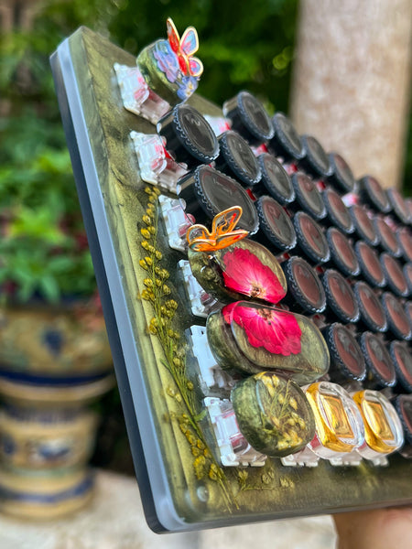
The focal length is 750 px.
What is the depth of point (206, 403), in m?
0.19
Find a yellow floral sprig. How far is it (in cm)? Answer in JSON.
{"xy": [175, 348], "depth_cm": 18.9}
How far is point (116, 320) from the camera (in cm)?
18.8
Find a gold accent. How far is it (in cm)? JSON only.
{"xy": [330, 421], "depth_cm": 20.0}
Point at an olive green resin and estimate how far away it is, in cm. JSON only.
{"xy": [265, 360], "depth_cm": 18.5}
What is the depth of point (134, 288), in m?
0.19
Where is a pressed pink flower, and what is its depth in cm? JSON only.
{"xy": [266, 327], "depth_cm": 18.9}
